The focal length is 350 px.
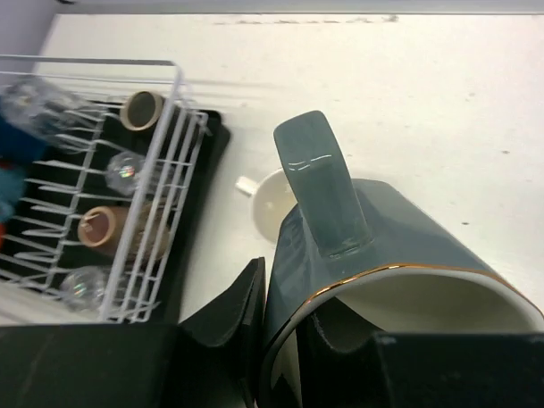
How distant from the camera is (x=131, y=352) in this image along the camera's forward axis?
0.032 m

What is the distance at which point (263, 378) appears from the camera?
8.8 cm

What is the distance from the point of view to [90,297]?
0.361 meters

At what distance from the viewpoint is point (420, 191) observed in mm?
406

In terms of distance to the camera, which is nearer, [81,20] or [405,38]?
[405,38]

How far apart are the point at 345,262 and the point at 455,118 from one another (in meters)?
0.401

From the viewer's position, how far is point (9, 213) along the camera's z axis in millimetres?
502

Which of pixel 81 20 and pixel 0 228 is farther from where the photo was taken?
pixel 81 20

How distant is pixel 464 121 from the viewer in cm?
41.0

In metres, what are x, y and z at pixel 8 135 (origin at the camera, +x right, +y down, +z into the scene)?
(-0.361, -0.094, 0.488)

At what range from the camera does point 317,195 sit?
8.7cm

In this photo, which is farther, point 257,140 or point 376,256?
point 257,140

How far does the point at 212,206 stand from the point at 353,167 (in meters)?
0.196

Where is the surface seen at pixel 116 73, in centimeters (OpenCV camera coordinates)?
(-26.4, -22.2, 60.4)

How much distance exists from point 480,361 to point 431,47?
1.649 ft

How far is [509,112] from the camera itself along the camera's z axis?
1.303ft

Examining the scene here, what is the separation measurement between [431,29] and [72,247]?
0.563 m
